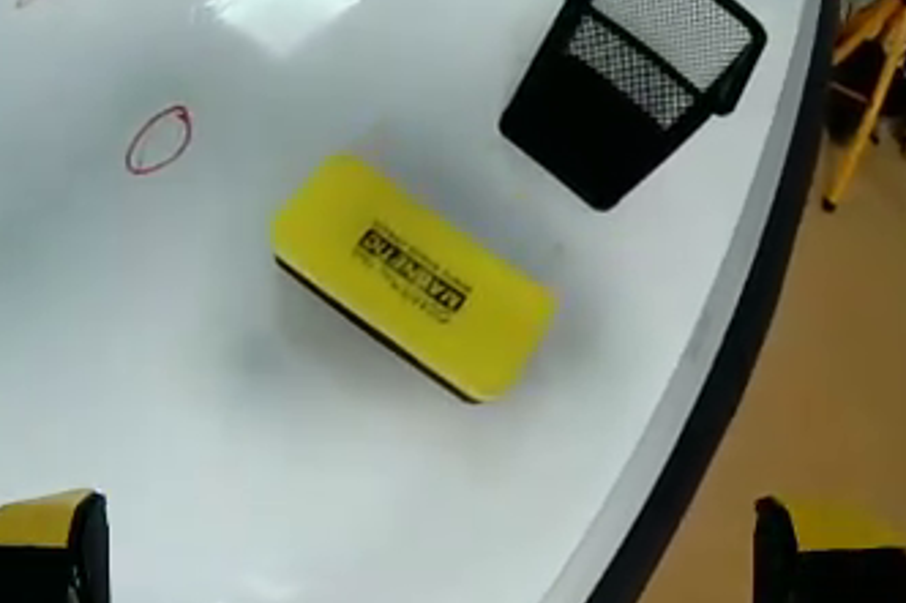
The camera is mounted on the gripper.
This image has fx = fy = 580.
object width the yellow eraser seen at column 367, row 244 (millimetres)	53
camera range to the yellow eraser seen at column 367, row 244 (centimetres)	21.7
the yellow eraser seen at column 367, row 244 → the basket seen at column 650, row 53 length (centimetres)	12.7
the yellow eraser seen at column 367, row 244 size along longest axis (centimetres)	10.9
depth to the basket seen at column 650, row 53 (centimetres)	18.7
